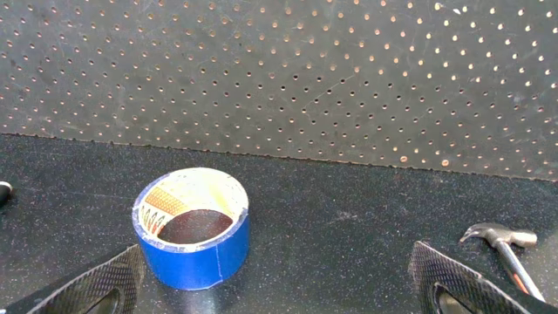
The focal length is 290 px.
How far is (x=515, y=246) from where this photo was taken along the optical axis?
0.874 feet

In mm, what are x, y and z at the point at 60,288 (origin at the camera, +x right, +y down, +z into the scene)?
(-50, 29, 64)

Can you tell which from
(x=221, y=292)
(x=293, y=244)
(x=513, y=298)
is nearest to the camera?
(x=513, y=298)

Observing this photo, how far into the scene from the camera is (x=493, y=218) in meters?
0.294

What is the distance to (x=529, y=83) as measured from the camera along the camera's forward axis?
0.952 feet

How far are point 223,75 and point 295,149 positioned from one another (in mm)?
124

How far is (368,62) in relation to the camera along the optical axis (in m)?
0.294

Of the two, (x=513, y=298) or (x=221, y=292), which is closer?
(x=513, y=298)

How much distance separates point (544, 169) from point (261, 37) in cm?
37.0

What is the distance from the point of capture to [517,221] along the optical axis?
292 millimetres

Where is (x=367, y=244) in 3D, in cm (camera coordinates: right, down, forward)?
(8.2, 7.8, 26.3)

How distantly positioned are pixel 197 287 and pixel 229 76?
0.710 ft

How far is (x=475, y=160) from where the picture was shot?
344mm

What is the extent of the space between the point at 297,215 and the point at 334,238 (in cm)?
4.3

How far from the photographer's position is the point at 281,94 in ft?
1.063

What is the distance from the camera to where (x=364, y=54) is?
0.290 m

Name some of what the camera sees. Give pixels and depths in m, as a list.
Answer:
- blue tape roll (193, 228): 0.268 m
- hammer (500, 242): 0.253 m
- pegboard (279, 78): 0.314 m

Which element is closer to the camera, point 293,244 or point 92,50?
point 293,244
